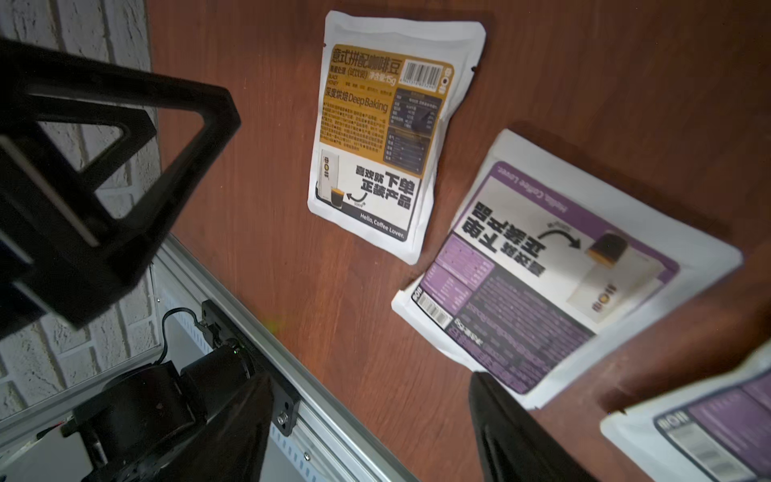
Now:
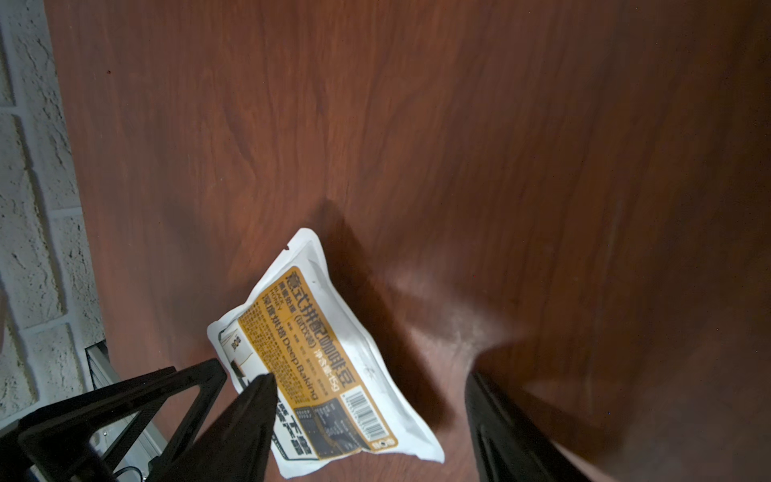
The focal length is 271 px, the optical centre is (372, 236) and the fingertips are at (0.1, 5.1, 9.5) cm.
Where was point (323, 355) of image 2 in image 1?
[375, 72]
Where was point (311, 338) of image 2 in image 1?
[363, 72]
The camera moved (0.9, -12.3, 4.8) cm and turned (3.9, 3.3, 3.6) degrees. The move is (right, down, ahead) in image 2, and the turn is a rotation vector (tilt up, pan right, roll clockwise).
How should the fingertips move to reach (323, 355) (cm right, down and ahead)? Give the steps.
In image 1: (375, 72)
Lens distortion: small, but non-square pixels can throw off triangulation
Estimated depth ≈ 11.3 cm
Right of the camera ≈ -2.0 cm
Down from the camera ≈ 4.6 cm
From the fingertips = (right, down, depth) − fingertips = (-2.0, 4.6, 11.3) − (0.1, 5.1, 9.5) = (-2.1, -0.5, 1.8) cm
Would the fingertips close on that exact spot? no
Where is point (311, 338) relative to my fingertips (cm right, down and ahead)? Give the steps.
In image 1: (363, 72)
Lens distortion: small, but non-square pixels can throw off triangulation
Estimated depth ≈ 11.4 cm
Right of the camera ≈ -2.6 cm
Down from the camera ≈ 4.0 cm
From the fingertips = (right, down, depth) − fingertips = (-2.6, 4.0, 11.4) − (0.1, 5.1, 9.5) = (-2.7, -1.1, 1.9) cm
Would the fingertips close on that exact spot? no
